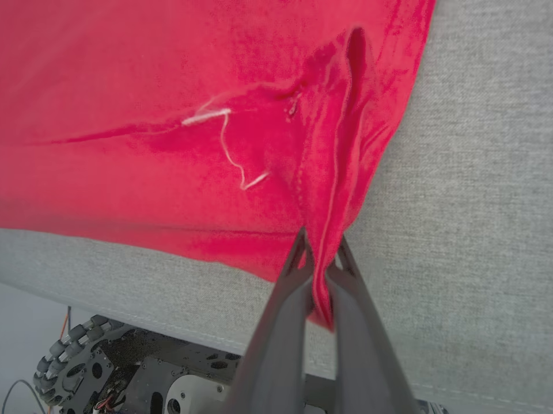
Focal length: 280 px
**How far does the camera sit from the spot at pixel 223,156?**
14.7 cm

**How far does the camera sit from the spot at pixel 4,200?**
21.9 cm

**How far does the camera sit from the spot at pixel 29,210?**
21.1 cm

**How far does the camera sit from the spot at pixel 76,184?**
18.8 cm

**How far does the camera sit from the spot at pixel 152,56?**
16.8 cm

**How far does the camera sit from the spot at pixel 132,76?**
17.5 cm

